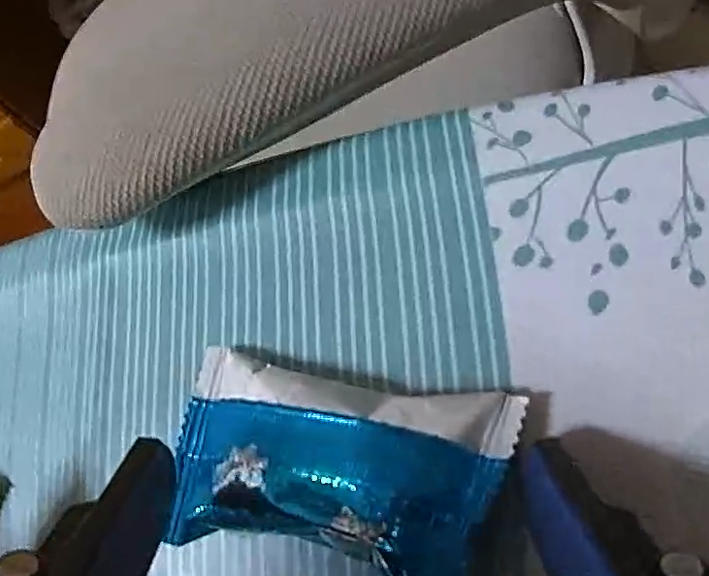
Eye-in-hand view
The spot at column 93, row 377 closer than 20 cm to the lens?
yes
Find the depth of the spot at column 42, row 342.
~18.0 cm
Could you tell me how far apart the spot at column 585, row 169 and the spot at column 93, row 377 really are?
~15.2 cm
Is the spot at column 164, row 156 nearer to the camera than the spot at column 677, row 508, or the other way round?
the spot at column 677, row 508
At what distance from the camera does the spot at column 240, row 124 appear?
~15.8 cm
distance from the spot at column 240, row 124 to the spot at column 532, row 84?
~32.0 cm
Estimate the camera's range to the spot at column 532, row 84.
~41.2 cm
